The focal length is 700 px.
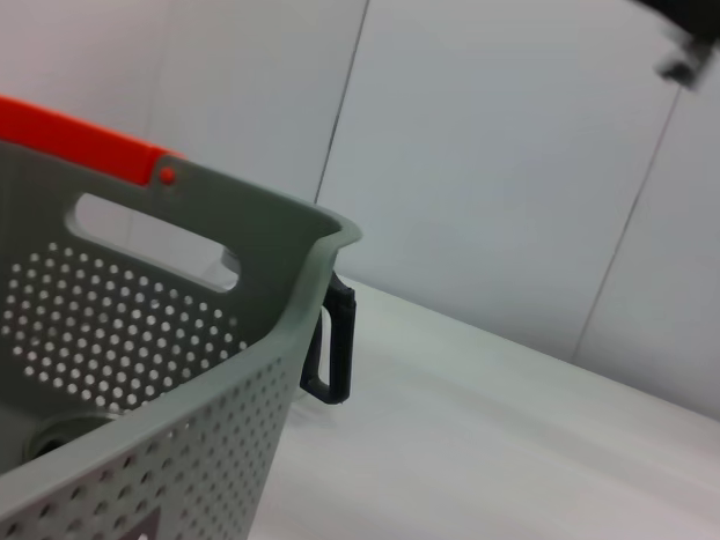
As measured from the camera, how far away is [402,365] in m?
0.72

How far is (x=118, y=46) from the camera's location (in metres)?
0.54

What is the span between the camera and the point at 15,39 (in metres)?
0.46

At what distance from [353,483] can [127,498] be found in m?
0.30

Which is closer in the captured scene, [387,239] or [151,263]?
[151,263]

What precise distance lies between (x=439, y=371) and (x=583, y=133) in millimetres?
352

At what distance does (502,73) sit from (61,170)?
61.6 centimetres

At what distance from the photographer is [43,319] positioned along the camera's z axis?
0.41m

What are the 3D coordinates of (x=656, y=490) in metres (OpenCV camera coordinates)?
(0.258, 0.193, 0.622)

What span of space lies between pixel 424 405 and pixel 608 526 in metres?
0.18

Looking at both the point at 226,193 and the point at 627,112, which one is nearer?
the point at 226,193

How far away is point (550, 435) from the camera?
66.5 cm

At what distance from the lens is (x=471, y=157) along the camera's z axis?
35.67 inches

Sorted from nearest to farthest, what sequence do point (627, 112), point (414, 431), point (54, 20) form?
point (54, 20) → point (414, 431) → point (627, 112)

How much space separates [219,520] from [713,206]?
740 mm

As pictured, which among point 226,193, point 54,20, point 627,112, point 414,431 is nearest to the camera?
point 226,193

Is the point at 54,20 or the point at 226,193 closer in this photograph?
the point at 226,193

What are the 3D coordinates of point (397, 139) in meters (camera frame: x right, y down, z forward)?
(0.049, -0.172, 0.929)

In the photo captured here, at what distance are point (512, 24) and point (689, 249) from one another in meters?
0.34

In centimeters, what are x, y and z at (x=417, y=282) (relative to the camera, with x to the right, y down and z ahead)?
(7.8, 1.7, 96.0)

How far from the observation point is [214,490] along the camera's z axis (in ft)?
0.89

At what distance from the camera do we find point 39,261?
1.341 ft

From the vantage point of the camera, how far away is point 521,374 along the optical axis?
0.80 meters
